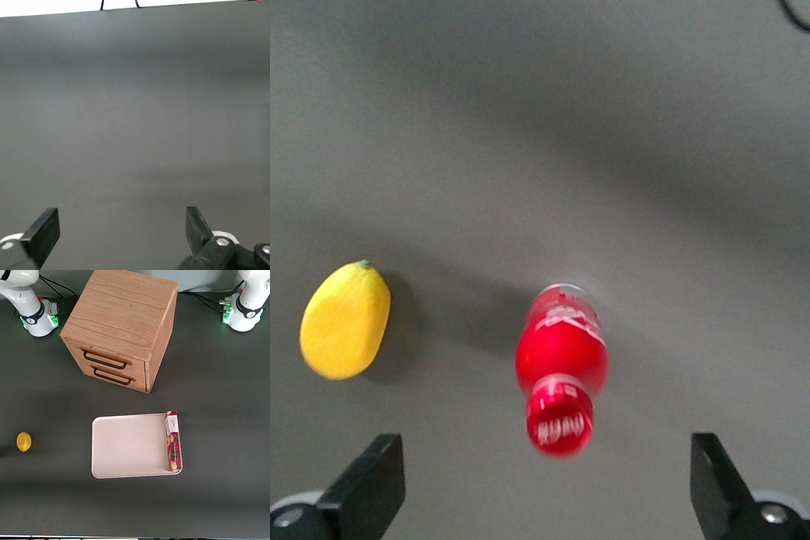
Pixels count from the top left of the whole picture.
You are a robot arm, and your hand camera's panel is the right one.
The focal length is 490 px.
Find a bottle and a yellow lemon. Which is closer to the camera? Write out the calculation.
Bottle: at (560, 358), depth: about 23.4 cm
Yellow lemon: at (347, 322), depth: about 31.8 cm
Comparison: 23.4 < 31.8
Closer to the camera: bottle
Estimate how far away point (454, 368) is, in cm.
36.5
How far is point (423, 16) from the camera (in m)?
0.330
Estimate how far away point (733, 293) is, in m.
0.366
